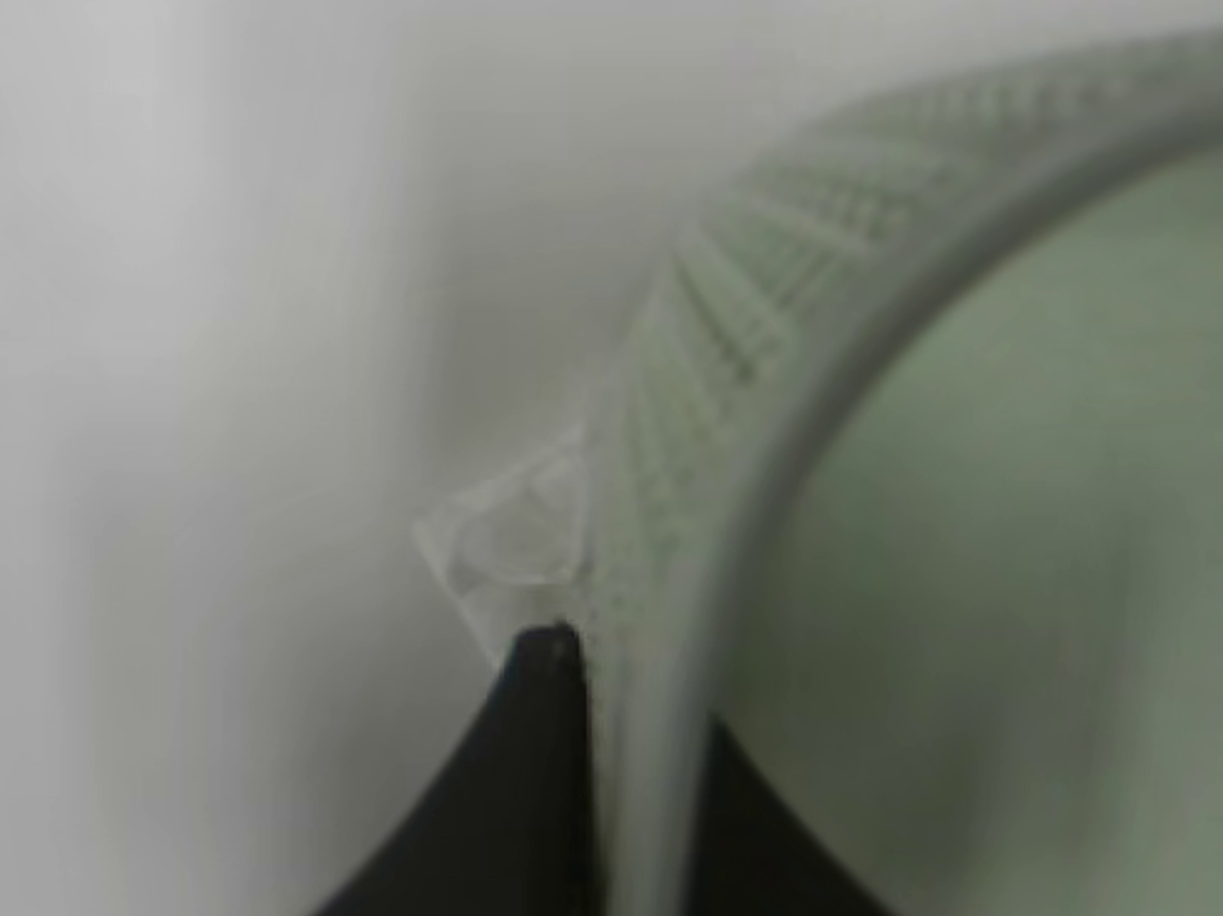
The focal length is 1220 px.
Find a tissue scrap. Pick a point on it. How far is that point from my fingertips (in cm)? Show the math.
Where the fingertips would meet: pixel (597, 736), depth ~ 12.0 cm
Tissue scrap: pixel (505, 552), depth ~ 18.2 cm
Forward = object depth - fingertip depth = 18.2 - 12.0 = 6.2 cm
Right of the fingertips ~ -1.3 cm
Down from the fingertips ~ -1.1 cm
Distance = sqrt(forward**2 + right**2 + down**2) = sqrt(6.2**2 + (-1.3)**2 + (-1.1)**2) = 6.4 cm
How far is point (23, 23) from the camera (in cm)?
16.4
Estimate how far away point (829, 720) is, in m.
0.160
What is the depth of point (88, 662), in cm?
18.7
